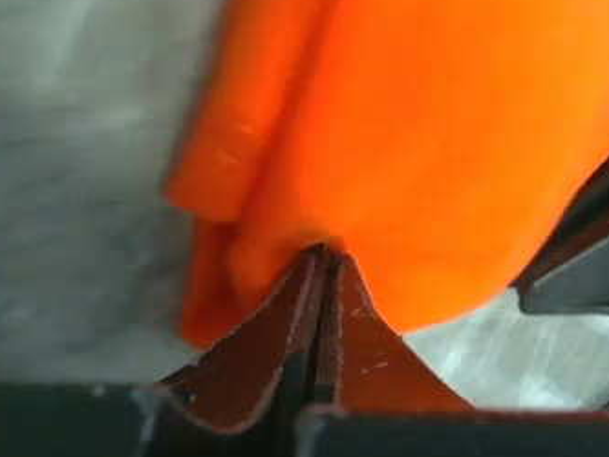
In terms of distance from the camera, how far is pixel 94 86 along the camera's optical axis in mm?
101

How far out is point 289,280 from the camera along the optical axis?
125 millimetres

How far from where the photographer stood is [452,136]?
140 millimetres

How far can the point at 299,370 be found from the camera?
88 mm

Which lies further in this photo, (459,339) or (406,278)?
(459,339)

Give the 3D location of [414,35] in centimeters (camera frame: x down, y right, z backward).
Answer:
(-3.5, 2.0, -12.6)

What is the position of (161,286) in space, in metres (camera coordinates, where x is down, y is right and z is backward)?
(0.010, -0.025, -0.128)

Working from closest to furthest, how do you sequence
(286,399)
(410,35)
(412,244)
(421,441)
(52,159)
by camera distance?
(421,441) < (286,399) < (52,159) < (410,35) < (412,244)

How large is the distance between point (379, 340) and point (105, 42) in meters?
0.06

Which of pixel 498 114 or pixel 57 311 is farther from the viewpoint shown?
pixel 498 114

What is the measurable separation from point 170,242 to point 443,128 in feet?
0.18

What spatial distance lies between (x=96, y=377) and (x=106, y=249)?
2.6cm

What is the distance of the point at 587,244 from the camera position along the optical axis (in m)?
0.19

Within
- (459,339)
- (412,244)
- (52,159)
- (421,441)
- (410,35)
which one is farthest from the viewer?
(459,339)

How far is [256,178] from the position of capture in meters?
0.13

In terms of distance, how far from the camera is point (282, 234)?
12.9 centimetres

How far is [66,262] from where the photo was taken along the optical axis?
0.11 meters

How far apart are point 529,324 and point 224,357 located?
207 millimetres

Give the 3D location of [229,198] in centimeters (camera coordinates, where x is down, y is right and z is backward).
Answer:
(-0.5, -1.3, -12.4)

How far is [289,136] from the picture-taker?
0.404ft

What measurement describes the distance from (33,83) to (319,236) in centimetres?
5.8

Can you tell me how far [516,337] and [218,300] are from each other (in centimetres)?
16.7

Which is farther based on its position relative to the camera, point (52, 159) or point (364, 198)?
point (364, 198)
